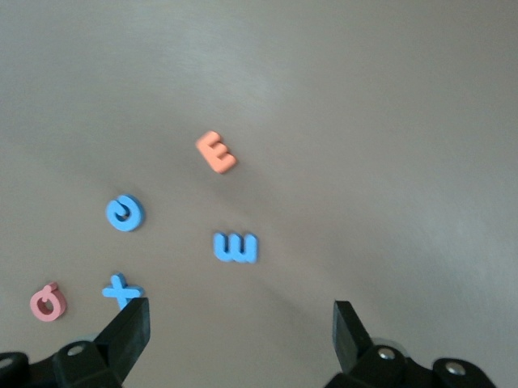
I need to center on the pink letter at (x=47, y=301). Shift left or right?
My answer: left.

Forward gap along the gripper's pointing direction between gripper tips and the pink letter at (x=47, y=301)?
I'd say 142 millimetres.

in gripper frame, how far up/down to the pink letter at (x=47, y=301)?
The gripper should go 55 millimetres down.

